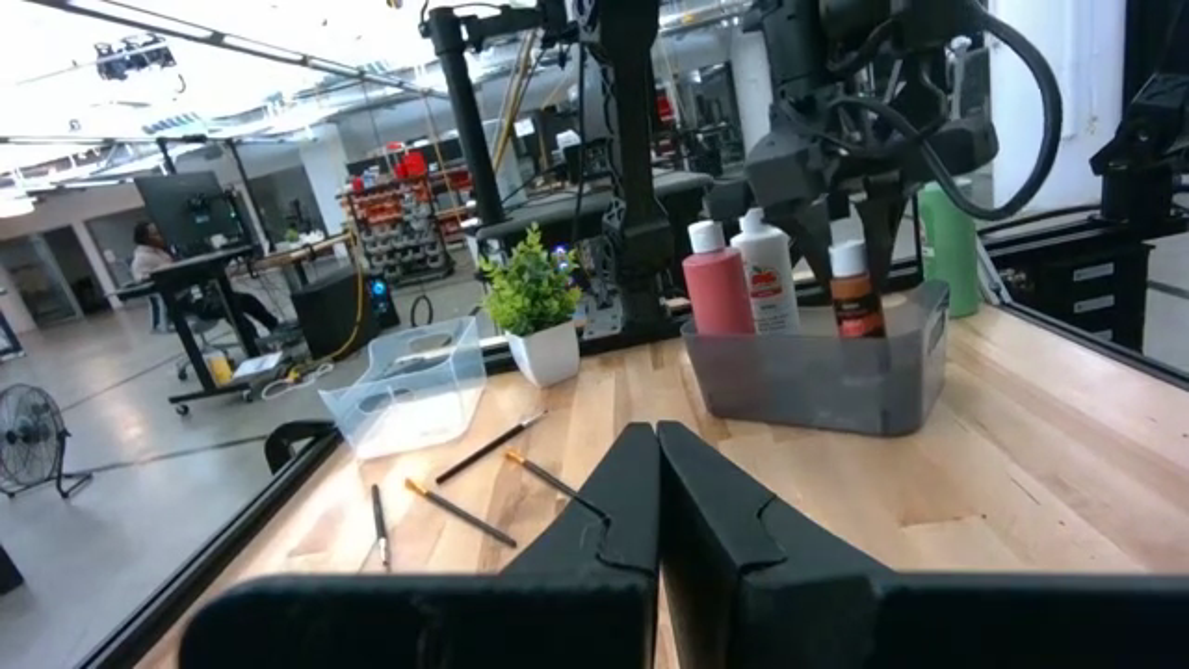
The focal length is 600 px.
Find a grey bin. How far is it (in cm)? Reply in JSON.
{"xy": [818, 394], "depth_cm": 45.5}
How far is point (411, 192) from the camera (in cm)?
460.3
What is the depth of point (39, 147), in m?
4.274
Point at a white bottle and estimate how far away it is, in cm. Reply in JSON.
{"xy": [762, 277], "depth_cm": 53.7}
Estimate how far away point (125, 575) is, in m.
2.139
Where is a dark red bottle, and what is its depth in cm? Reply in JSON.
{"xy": [855, 300], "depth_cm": 43.5}
